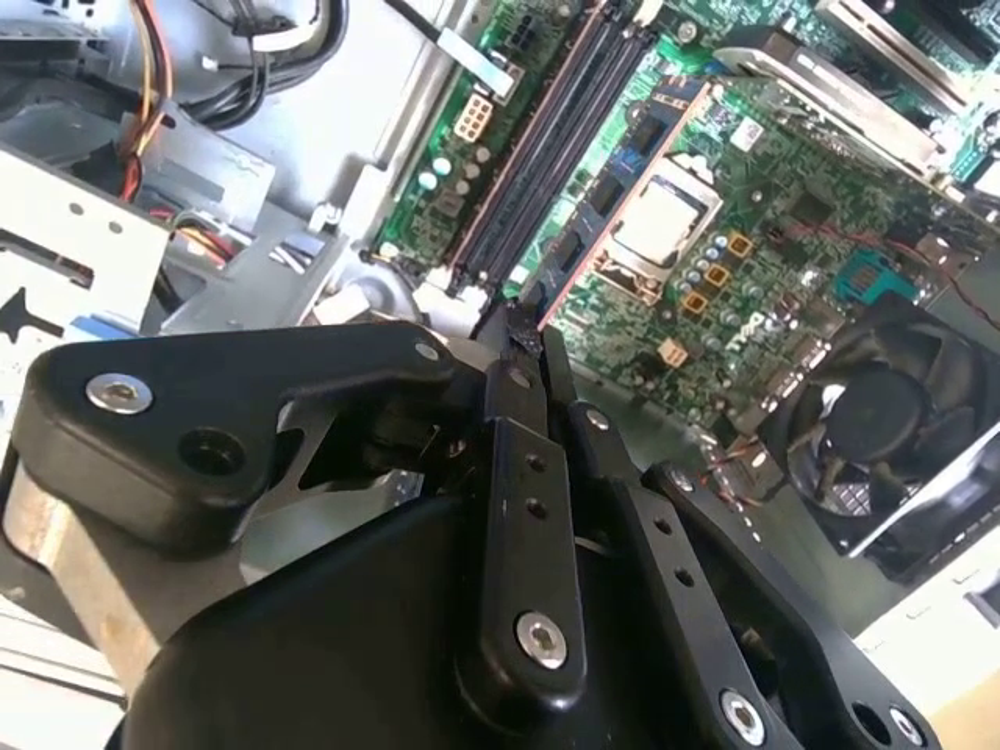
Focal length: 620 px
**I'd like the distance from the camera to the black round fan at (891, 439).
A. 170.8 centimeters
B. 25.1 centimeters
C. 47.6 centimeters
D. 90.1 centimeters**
B

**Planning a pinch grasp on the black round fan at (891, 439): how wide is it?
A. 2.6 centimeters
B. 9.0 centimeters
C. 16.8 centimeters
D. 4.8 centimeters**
B

